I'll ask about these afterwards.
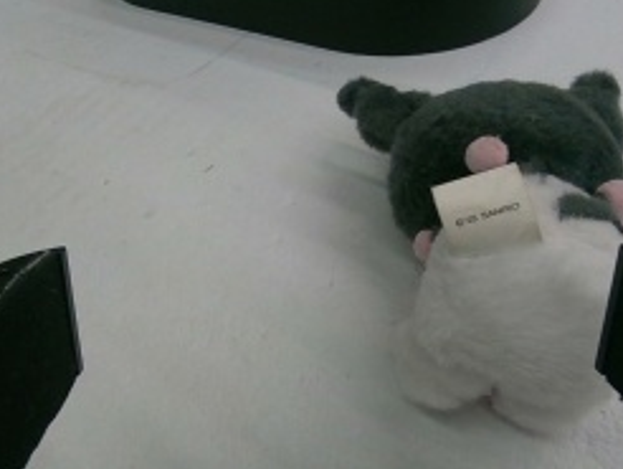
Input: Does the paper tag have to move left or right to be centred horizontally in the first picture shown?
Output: Left.
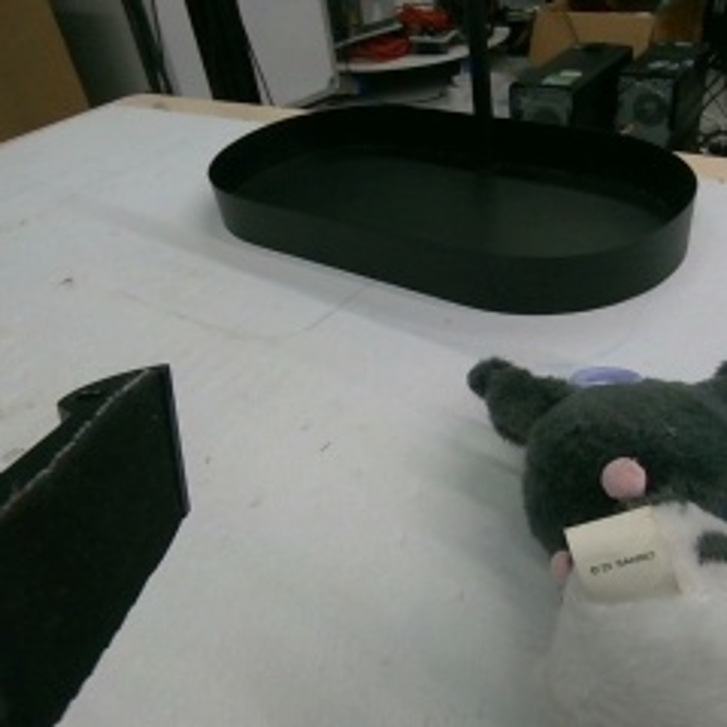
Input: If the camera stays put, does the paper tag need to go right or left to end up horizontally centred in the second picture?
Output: Left.
